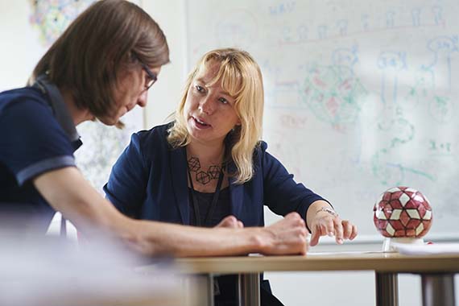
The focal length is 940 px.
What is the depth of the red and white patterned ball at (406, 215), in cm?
179.9
